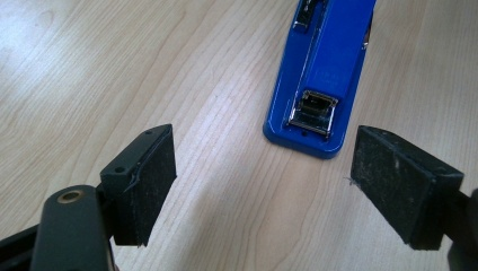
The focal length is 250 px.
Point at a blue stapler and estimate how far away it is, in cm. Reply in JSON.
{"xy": [324, 62], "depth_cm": 13.0}
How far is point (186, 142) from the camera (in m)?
0.153
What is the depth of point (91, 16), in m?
0.189
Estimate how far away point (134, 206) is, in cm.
7.0
